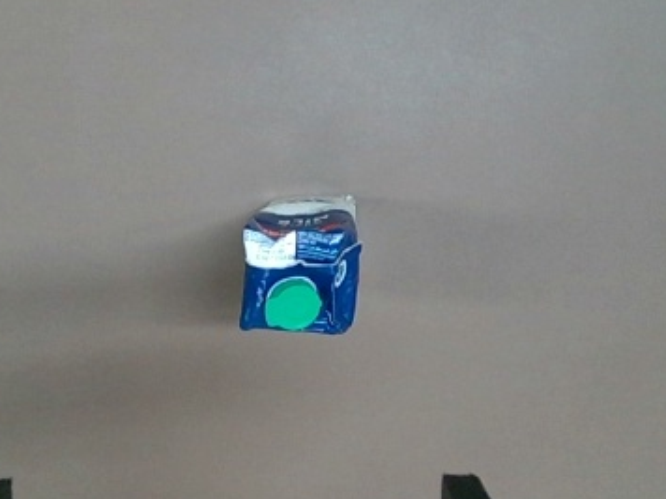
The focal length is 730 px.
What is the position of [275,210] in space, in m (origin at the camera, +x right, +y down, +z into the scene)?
(-0.047, -0.032, 0.583)

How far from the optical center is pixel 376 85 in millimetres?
625

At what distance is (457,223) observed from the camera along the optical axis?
648 mm

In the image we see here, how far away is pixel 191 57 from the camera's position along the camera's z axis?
0.609 m

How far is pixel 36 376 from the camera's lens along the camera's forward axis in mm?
638

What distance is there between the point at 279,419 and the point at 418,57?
344 mm

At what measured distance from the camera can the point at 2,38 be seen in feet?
1.948

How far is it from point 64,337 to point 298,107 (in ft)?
0.958

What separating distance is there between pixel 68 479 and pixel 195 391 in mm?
145

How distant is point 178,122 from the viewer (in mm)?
616

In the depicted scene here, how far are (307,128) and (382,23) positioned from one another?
0.109 m

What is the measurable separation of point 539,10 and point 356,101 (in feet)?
0.573

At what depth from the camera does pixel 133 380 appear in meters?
0.645

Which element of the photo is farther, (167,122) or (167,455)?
(167,455)

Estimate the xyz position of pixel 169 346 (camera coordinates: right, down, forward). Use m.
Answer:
(-0.147, 0.087, 0.644)

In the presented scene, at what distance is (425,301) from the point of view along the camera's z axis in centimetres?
65.6

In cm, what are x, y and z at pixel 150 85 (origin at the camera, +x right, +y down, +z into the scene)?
(-15.8, -14.2, 61.0)

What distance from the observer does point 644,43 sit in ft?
2.090

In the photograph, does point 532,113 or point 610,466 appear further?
point 610,466

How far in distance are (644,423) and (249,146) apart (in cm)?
43.8
